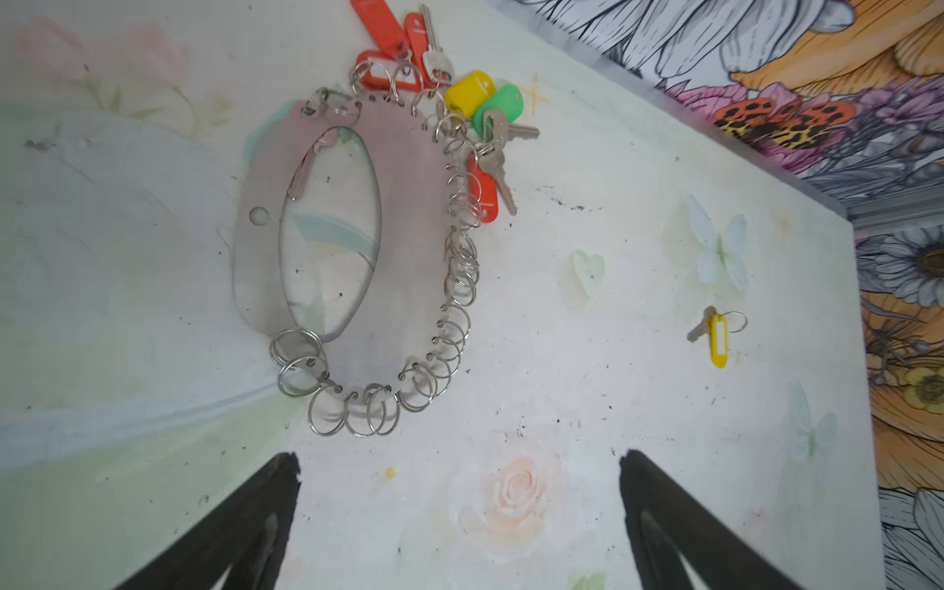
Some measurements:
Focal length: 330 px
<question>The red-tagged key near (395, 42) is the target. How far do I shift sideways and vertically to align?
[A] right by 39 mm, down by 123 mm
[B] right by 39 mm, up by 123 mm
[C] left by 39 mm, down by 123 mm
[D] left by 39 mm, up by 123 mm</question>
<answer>[D] left by 39 mm, up by 123 mm</answer>
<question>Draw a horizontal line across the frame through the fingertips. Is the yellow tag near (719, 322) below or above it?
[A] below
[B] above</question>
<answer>[B] above</answer>
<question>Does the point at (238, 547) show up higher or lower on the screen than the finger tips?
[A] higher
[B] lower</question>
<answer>[B] lower</answer>
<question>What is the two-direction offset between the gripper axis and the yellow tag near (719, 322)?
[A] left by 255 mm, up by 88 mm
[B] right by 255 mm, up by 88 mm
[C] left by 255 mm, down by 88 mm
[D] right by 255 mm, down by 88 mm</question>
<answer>[D] right by 255 mm, down by 88 mm</answer>
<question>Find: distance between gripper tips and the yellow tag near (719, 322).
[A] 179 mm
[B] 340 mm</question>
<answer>[B] 340 mm</answer>
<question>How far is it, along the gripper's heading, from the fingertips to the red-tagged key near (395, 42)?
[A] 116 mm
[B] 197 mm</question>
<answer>[B] 197 mm</answer>
